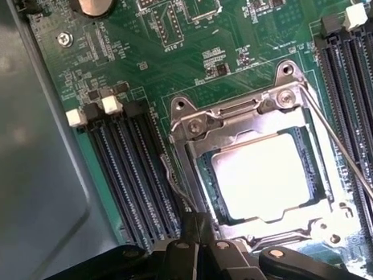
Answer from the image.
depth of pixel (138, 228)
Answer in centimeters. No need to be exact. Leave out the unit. 19
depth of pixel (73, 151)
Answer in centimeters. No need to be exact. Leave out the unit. 18
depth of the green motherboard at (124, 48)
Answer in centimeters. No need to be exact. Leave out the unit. 16
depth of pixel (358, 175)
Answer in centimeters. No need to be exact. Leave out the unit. 16
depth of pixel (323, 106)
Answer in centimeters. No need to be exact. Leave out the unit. 16
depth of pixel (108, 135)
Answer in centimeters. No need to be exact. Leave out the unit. 17
